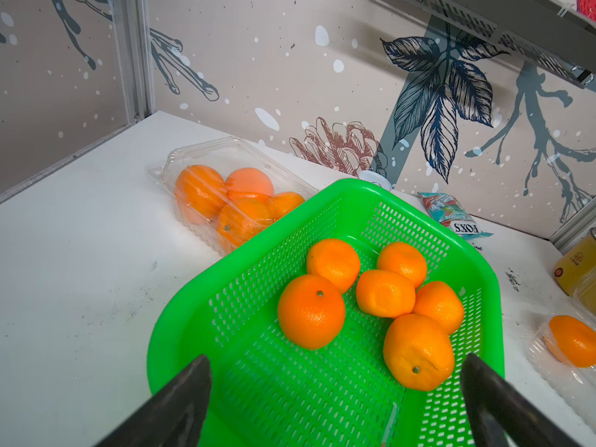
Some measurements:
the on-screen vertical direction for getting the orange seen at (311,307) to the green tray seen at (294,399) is down
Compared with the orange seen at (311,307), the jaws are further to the right in the image.
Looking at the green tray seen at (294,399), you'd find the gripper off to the right in this shot.
